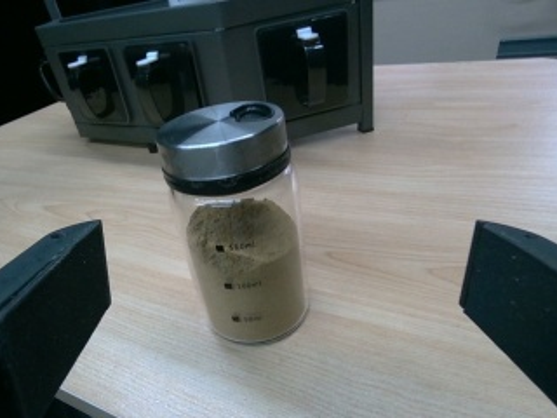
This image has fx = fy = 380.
### How much jaw opening does the brown-powder jar require? A rough figure will do.
Roughly 5 centimetres.

### Measure the brown-powder jar for me, longest side. A rough figure will do.
Roughly 11 centimetres.

### Tell me the distance between the camera and the brown-powder jar. A rough figure will do.
Roughly 15 centimetres.

